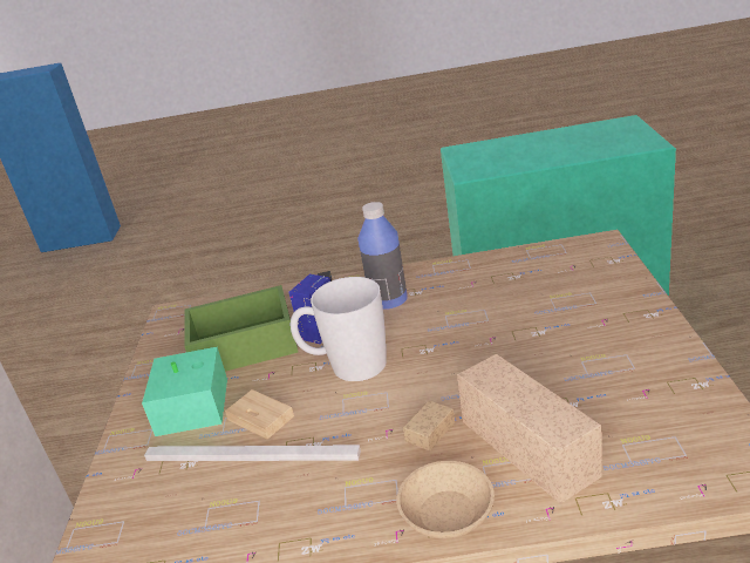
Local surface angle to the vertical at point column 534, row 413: 90 degrees
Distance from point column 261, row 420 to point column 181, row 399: 106 mm
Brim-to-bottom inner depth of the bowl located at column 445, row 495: 23 mm
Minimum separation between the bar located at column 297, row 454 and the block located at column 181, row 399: 30 mm
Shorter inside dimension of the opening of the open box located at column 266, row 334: 90 mm
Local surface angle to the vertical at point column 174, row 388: 90 degrees
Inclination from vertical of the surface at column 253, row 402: 89 degrees
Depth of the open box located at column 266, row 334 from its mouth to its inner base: 50 mm
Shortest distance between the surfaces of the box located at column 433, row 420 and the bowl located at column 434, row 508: 48 mm
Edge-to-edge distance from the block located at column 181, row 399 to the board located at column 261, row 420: 7 mm
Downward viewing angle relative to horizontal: 30 degrees
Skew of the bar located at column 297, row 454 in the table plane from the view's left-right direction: 9 degrees
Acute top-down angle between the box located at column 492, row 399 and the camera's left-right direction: 59 degrees
